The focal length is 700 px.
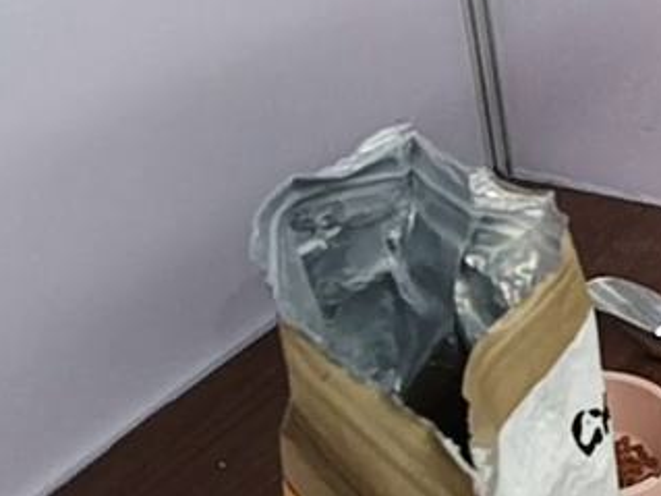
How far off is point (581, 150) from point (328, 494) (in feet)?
2.952

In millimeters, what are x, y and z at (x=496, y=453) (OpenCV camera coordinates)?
(42, 53, 171)

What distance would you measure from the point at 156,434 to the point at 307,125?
39.7cm

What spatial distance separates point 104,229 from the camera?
2.277ft

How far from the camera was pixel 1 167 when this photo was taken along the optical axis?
61.3 centimetres

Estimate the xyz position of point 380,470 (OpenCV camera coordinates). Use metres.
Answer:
(0.011, 0.050, 0.152)

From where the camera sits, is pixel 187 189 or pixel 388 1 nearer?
pixel 187 189

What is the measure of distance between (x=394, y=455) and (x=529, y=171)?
96.3 centimetres

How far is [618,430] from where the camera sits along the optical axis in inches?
20.46

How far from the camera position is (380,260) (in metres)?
0.275

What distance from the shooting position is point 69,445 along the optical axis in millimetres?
696

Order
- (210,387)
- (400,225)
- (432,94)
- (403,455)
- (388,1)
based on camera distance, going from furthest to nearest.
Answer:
(432,94), (388,1), (210,387), (400,225), (403,455)

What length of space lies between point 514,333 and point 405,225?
0.325 ft

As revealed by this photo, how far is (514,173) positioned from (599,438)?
0.906 meters

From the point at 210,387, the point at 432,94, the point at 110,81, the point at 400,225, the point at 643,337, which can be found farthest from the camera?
the point at 432,94

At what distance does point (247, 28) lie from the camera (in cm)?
76.0

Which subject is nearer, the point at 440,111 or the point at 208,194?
the point at 208,194

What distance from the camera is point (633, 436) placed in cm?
50.7

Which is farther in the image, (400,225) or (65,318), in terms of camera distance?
(65,318)

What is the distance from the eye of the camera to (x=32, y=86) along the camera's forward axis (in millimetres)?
619

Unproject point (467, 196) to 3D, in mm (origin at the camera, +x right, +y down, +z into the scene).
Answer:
(51, -20, 256)

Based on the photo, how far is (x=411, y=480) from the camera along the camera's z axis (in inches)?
5.83

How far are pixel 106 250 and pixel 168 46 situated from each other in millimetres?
217
